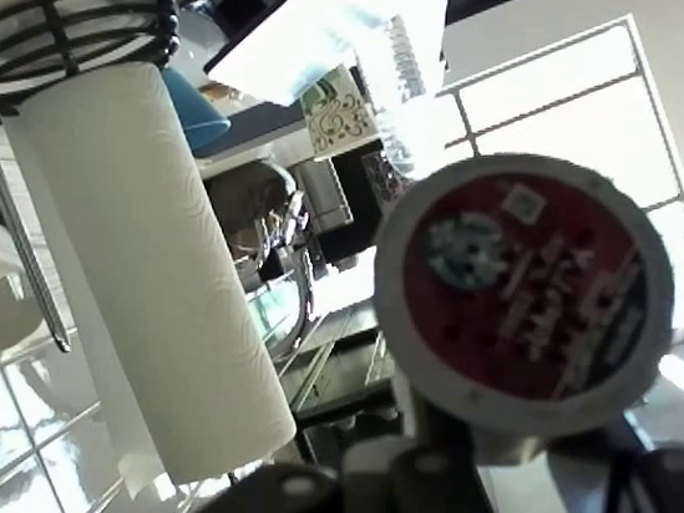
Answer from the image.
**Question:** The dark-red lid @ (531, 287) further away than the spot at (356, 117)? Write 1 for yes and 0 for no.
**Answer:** 0

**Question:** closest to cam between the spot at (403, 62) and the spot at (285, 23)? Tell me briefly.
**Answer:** The spot at (285, 23), by the look of it.

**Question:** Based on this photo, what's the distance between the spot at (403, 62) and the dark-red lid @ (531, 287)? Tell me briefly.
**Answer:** roughly 835 millimeters

